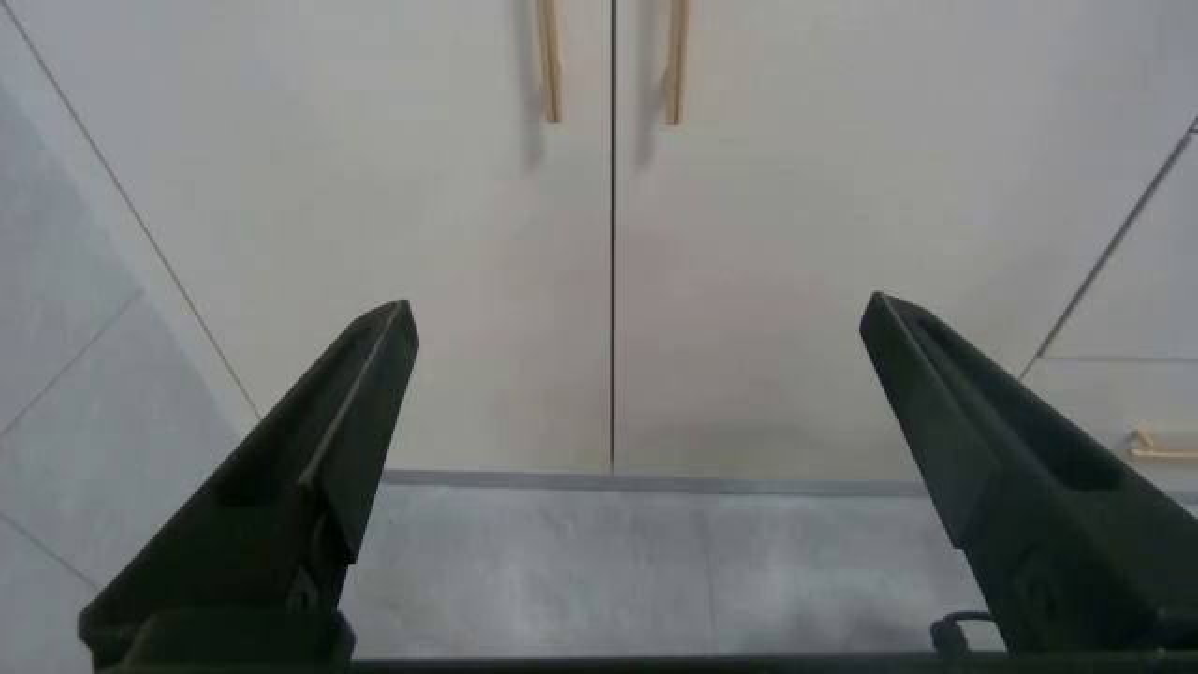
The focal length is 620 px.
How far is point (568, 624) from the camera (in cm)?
65.6
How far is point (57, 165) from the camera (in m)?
0.45
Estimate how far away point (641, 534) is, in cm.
71.7
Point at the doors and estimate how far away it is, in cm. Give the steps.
Location: (787, 223)
Endpoints: (618, 241), (1107, 241)
Apparent size = 1107 - 618 = 489 px
True size ≈ 34.8 cm
Depth = focal length · true size / apparent size = 620 · 34.8 / 489 = 44.1 cm
